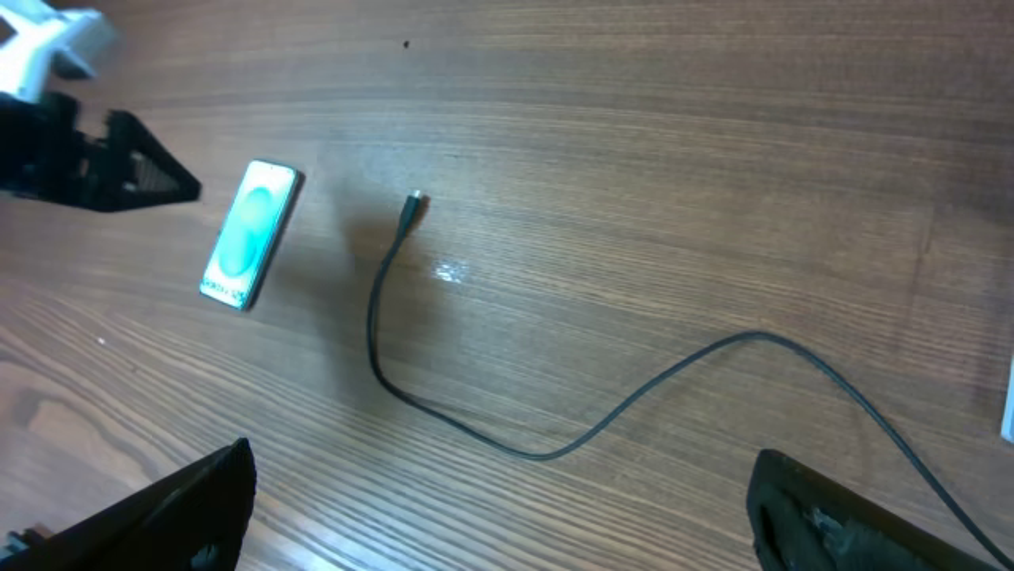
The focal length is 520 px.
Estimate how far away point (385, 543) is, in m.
0.386
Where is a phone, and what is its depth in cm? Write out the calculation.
Position in the image: (255, 219)
Edges: (222, 302), (276, 164)
Apparent size = √((276 − 222)² + (302 − 164)²) = 148 px
Real size ≈ 14.5 cm
Depth = focal length × real size ÷ apparent size = 520 × 14.5 ÷ 148 = 50.9 cm
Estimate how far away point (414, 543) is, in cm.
37.8
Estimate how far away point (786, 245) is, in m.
0.332
